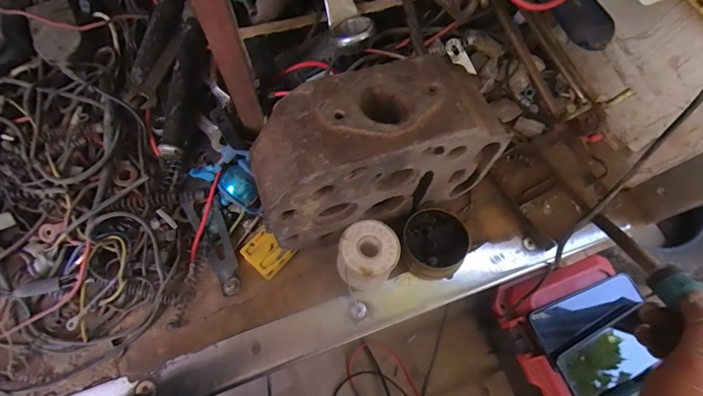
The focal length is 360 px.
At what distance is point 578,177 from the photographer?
390 millimetres

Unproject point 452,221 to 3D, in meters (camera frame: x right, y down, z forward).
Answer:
(0.102, 0.024, 0.363)

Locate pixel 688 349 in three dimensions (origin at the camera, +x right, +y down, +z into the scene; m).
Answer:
(0.205, 0.092, 0.218)

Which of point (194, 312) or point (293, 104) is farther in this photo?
point (194, 312)

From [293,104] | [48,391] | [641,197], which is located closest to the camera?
[293,104]

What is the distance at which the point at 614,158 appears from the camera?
0.409 m

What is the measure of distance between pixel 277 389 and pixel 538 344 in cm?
41.0

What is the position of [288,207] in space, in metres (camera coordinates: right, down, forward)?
(-0.045, 0.007, 0.256)

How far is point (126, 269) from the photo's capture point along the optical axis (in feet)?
1.123

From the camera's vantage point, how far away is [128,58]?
39.5 cm

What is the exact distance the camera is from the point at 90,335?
0.331 meters

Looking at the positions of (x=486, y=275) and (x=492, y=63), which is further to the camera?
(x=492, y=63)

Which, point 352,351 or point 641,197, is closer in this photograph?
point 641,197

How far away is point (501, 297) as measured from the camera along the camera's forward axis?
532 millimetres

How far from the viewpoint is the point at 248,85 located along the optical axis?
32.5 centimetres

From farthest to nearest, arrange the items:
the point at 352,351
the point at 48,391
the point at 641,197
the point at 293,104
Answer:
the point at 352,351 → the point at 641,197 → the point at 48,391 → the point at 293,104

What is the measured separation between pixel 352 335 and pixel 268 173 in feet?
0.625

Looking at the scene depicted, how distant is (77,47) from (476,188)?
0.449 meters

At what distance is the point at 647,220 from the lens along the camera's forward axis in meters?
0.399

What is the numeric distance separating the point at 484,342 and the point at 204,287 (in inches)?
19.84

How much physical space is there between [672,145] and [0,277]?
65.7 cm

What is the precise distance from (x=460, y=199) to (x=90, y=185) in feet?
1.255

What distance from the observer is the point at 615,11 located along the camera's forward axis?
0.360 m
